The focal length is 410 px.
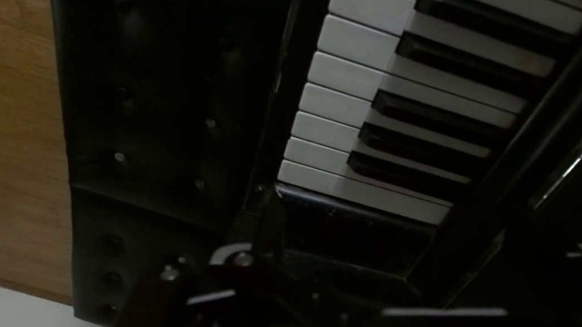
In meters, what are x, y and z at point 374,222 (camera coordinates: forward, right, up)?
(0.341, 0.070, -0.050)

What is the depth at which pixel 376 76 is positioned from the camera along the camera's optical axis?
271 millimetres

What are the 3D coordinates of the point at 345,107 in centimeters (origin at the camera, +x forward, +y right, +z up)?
(28.8, 3.8, 3.9)

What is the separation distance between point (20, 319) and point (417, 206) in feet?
6.902

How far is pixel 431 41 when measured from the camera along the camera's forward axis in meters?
0.251

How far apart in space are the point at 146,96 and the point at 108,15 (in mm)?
122

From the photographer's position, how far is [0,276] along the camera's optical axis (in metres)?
1.911

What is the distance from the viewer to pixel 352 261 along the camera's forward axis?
1.211 feet

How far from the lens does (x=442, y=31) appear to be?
0.809 feet

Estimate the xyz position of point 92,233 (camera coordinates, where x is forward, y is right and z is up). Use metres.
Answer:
(0.870, -0.407, -0.145)

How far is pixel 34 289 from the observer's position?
6.344ft

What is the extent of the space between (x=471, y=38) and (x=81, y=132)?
0.654 meters

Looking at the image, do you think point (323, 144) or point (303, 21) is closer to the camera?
point (303, 21)

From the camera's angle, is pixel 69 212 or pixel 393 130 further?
pixel 69 212

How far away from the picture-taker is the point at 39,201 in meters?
1.566

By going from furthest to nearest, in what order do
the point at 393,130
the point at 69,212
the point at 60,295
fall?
1. the point at 60,295
2. the point at 69,212
3. the point at 393,130

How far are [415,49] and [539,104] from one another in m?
0.090

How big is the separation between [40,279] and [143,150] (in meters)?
1.539

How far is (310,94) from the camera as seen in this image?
0.939ft

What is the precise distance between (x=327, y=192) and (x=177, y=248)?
0.600 m

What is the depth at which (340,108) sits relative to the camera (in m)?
0.289

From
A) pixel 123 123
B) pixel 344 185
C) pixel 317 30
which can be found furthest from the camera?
pixel 123 123
